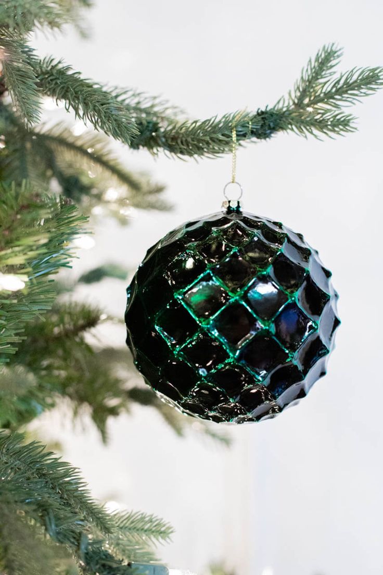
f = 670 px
the gold hanging string depth from viewpoint	390 mm.
the pine branch at pixel (x=95, y=164) depth from viewpoint	473 mm.
the christmas ornament at pixel (x=231, y=316) depth from viewpoint	331 mm.
point (x=304, y=346) depth from viewpoint	345 mm.
point (x=350, y=437) depth from viewpoint	597 mm.
